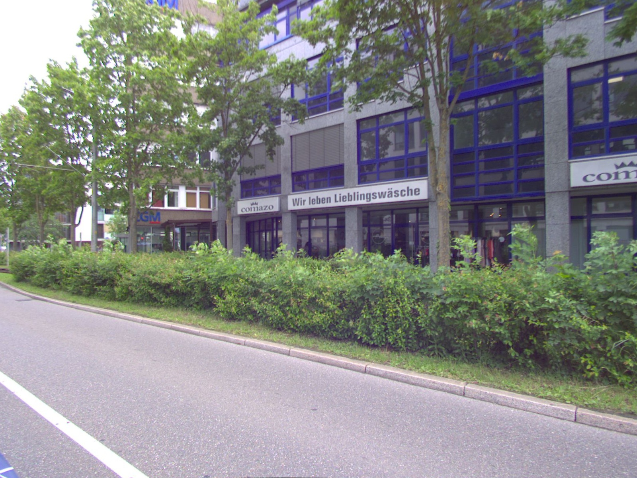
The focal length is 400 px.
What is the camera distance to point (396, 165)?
1633cm

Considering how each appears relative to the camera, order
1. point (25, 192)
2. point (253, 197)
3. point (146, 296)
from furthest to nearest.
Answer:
point (25, 192), point (253, 197), point (146, 296)

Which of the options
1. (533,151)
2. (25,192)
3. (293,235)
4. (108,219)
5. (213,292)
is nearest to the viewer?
(213,292)

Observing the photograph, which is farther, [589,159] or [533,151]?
[533,151]

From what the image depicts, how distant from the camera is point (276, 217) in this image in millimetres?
23513

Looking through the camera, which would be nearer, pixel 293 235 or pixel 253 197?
pixel 293 235

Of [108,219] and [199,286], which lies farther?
[108,219]

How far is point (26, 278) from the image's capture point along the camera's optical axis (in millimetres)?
16059

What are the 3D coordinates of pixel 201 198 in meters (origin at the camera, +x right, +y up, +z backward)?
(-9.74, 3.26, -32.40)

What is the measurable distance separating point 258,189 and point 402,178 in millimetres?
8089

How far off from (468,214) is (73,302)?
693 inches

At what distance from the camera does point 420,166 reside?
619 inches

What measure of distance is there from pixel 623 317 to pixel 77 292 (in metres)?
12.7

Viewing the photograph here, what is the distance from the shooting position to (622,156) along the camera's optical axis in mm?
11930

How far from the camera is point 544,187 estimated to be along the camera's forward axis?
1373 centimetres

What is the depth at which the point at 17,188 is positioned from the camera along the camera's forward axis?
29.8 metres

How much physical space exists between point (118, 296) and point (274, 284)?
5297 millimetres

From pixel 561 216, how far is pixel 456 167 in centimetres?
394

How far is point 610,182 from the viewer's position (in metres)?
12.0

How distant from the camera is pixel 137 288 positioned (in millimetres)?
9106

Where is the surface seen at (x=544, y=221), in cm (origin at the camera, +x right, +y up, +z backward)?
(844, 65, -1565)

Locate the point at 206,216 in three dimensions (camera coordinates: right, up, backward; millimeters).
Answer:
(-9270, 1817, -32172)

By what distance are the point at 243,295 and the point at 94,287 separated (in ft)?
21.0
